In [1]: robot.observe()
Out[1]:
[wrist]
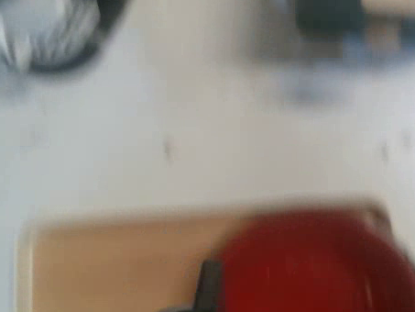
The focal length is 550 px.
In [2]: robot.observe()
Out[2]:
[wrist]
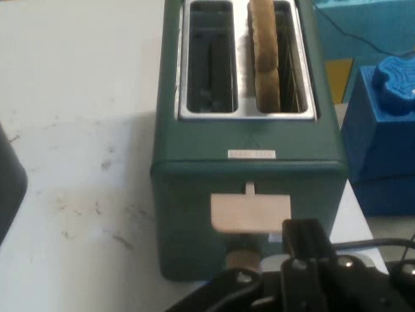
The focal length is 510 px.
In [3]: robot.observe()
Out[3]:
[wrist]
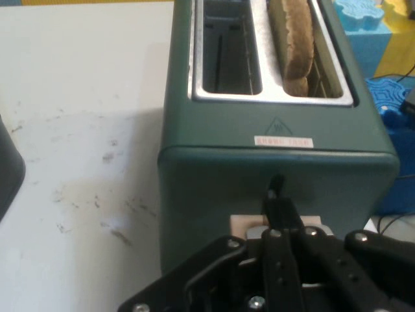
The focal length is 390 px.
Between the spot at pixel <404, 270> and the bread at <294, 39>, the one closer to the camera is the spot at pixel <404, 270>.
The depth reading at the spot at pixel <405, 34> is 1.073 m.
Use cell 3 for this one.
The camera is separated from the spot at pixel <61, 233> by 0.335 m.
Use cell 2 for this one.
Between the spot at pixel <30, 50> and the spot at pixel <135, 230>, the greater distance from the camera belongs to the spot at pixel <30, 50>.
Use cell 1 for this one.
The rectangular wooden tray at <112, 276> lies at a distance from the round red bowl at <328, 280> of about 0.176 m.
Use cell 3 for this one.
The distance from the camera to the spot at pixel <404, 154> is 0.852 m.
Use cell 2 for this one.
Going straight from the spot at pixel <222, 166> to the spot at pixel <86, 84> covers 0.329 m.
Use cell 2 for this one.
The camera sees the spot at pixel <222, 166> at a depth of 0.319 m.
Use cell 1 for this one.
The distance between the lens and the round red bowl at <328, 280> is 0.429 m.
